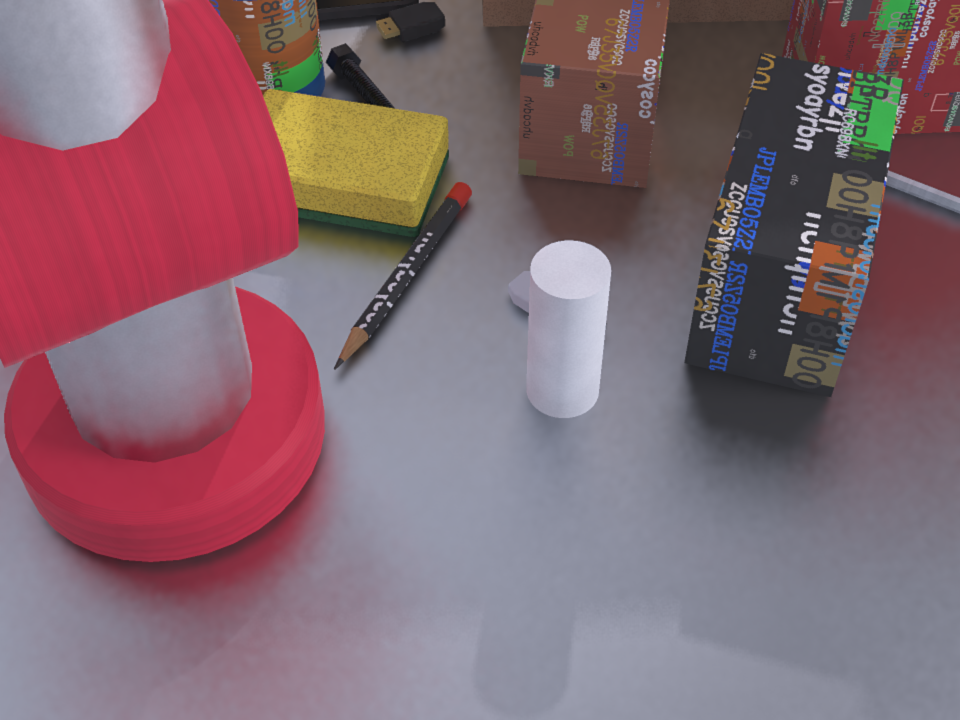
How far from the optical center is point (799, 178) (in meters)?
0.572

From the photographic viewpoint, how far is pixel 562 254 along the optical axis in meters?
0.544

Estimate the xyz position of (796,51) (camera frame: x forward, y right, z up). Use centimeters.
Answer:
(70.1, 16.7, 16.2)

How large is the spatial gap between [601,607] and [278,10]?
0.341m

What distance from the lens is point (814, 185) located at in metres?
0.569

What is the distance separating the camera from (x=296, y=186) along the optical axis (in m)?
0.652

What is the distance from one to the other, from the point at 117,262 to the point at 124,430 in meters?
0.106

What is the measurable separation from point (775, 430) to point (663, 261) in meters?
0.110

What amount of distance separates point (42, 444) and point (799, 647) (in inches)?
12.24

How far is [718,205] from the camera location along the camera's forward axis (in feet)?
1.842

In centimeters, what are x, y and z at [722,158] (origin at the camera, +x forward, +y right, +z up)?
(69.6, 12.7, 10.5)

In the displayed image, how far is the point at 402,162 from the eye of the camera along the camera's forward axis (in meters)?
0.655

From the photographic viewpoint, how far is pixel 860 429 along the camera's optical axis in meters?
0.584

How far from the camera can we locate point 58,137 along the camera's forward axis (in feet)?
1.351

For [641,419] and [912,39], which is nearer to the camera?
[641,419]

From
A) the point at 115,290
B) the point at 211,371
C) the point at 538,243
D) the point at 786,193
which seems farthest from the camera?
the point at 538,243

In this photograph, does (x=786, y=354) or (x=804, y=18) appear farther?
(x=804, y=18)
